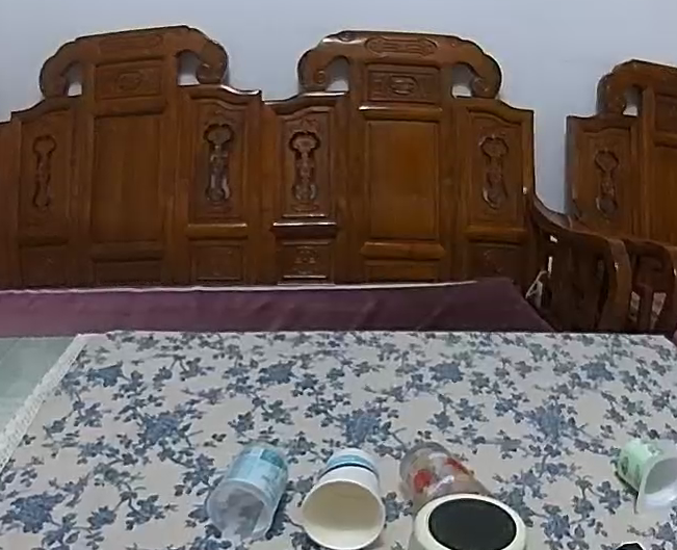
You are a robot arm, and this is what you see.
- far object the surface at (231, 121) vs the surface at (58, 326): the surface at (231, 121)
- depth at the surface at (288, 192): 1.63 m
- the surface at (572, 435) observed depth: 0.70 m
- distance the surface at (288, 192) to the surface at (158, 413): 0.97 m
- the surface at (158, 413) compared to the surface at (650, 46), nearer: the surface at (158, 413)
- the surface at (650, 46) distance from the surface at (231, 121): 1.19 m
